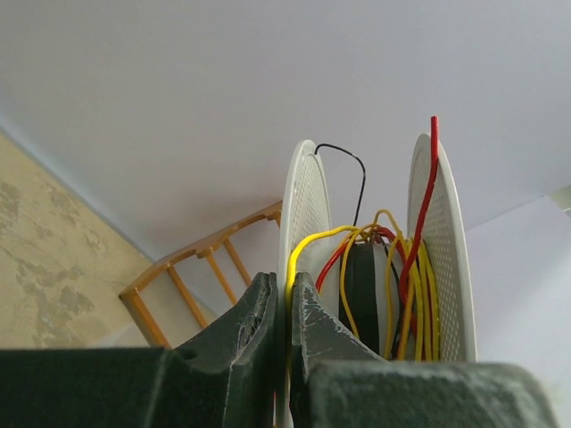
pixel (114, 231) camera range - 0.71 m
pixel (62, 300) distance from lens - 0.52 m
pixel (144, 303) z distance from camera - 0.66 m
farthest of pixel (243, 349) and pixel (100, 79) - Pixel (100, 79)
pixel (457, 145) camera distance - 0.79 m
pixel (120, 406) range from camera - 0.03 m
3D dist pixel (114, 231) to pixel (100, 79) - 0.26 m
